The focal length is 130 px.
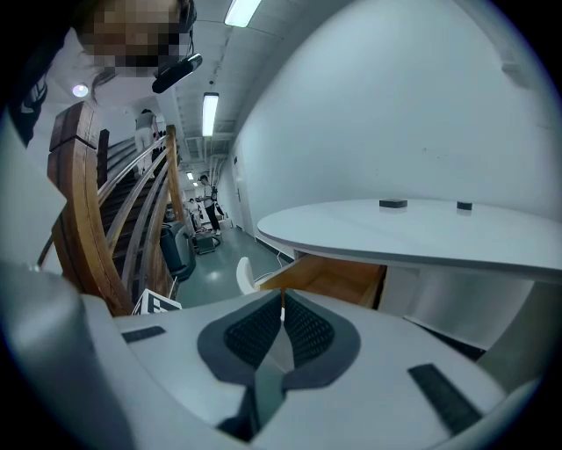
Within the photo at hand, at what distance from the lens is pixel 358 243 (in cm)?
14.7

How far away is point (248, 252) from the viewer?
82.34 inches

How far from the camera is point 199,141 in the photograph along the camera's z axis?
2.412 metres

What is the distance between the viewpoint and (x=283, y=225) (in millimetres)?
289

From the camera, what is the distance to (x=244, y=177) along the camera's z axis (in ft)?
7.967

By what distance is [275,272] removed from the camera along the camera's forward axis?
1.123ft

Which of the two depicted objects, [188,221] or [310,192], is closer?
[310,192]

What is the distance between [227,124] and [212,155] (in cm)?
113.8

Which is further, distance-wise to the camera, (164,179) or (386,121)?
(164,179)

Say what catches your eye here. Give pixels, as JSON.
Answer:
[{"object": "open drawer", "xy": [334, 274]}]

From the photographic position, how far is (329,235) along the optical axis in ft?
0.617

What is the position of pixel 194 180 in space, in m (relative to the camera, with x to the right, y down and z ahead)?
(-3.018, -1.420, 3.774)

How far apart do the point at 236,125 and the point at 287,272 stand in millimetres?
3076

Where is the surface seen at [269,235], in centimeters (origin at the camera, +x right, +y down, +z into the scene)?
(-3.0, 2.0, 23.4)

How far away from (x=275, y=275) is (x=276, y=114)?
59.74 inches

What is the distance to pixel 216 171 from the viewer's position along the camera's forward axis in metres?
3.953

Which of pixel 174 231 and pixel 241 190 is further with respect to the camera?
pixel 241 190

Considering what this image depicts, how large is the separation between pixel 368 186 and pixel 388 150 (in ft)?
0.694
